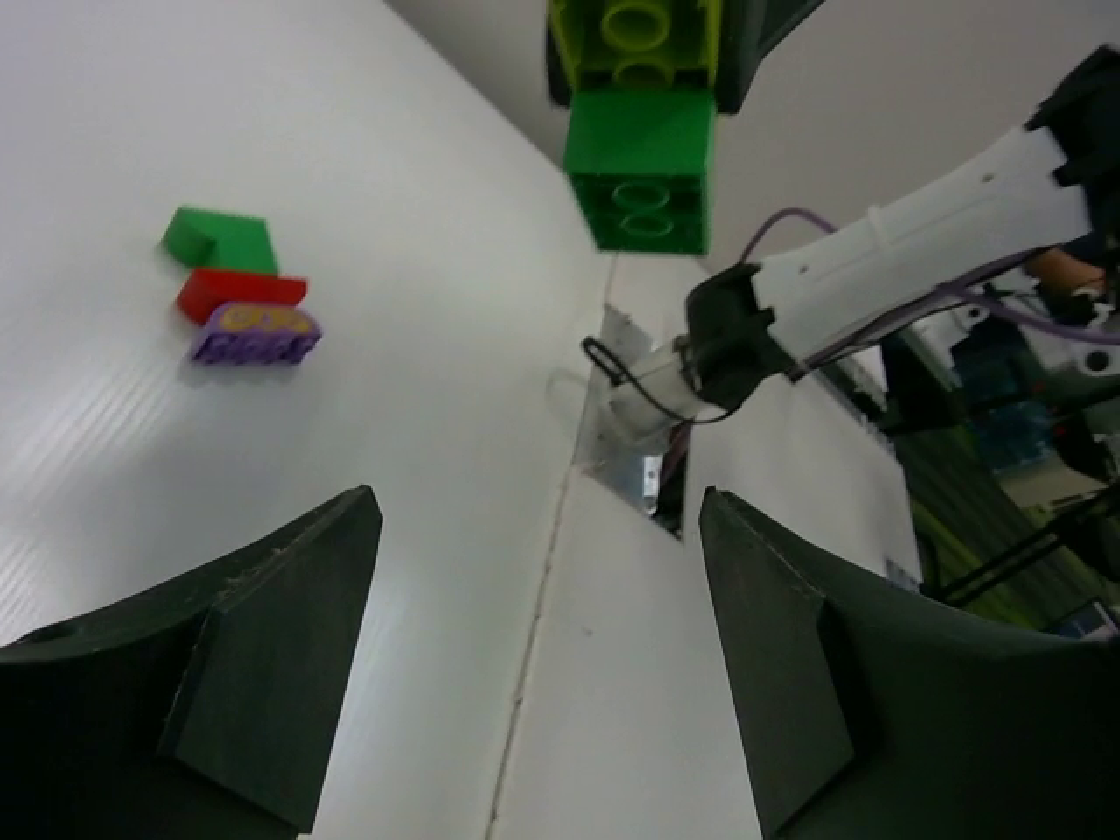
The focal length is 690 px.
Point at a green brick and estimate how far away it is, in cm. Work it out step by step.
Position in the image: (639, 147)
Opposite edges: (565, 166), (706, 173)
Span in the image = √((706 − 565)² + (173 − 166)²) = 141 px
True span ≈ 3.1 cm
Depth = focal length × true span ÷ span in the image = 690 × 3.1 ÷ 141 = 15.2 cm
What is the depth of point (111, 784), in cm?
6.5
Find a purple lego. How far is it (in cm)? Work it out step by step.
Position in the image: (242, 333)
Opposite edges: (200, 334), (321, 334)
Span in the image = 321 − 200 = 121 px
True span ≈ 6.2 cm
Depth = focal length × true span ÷ span in the image = 690 × 6.2 ÷ 121 = 35.4 cm
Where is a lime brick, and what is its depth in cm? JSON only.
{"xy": [203, 237], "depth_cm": 37.0}
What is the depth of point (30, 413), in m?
0.30
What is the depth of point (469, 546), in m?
0.44
